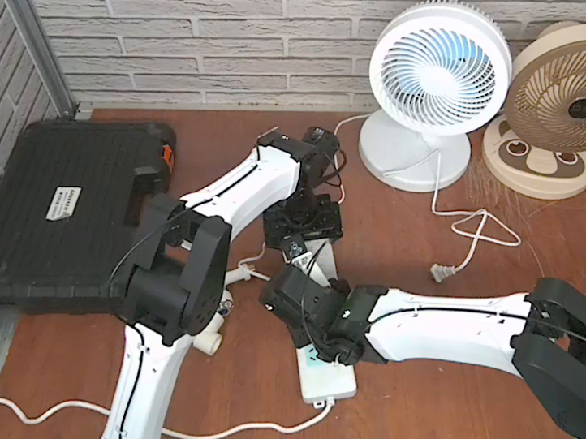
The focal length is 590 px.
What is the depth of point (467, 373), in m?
0.882
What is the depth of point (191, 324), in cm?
58.5
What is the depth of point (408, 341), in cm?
60.2
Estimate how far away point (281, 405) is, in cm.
85.5
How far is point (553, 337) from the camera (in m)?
0.546
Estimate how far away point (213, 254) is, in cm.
57.9
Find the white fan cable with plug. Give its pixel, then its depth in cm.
(479, 226), 92.6 cm
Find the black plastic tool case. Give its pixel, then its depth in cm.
(71, 205), 98.2 cm
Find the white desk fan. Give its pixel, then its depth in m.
(438, 71), 0.905 m
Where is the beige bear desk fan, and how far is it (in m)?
(575, 90), 0.919 m
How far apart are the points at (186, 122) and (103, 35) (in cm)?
23.1
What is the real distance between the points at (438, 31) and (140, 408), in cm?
63.7
